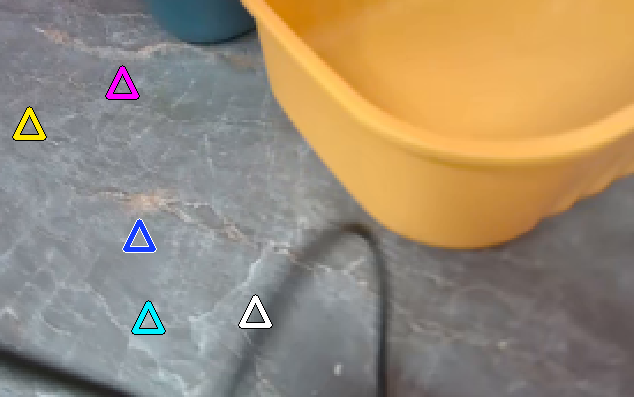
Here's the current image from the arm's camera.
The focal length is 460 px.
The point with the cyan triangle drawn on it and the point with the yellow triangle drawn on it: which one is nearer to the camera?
the point with the cyan triangle drawn on it
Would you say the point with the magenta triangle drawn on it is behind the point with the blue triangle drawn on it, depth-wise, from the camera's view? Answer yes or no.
yes
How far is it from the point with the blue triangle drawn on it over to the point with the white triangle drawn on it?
~6.3 centimetres
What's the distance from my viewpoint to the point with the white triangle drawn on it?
~17.4 centimetres
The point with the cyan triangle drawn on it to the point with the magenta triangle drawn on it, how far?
~14.4 centimetres
